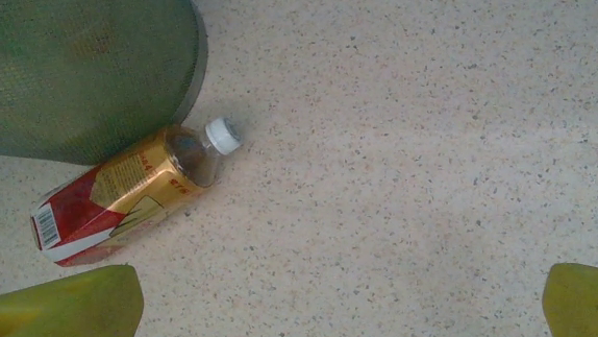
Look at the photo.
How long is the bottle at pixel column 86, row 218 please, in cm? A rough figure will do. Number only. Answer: 18
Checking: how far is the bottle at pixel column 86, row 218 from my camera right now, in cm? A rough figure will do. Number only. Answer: 32
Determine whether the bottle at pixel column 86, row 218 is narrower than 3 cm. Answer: Nope.
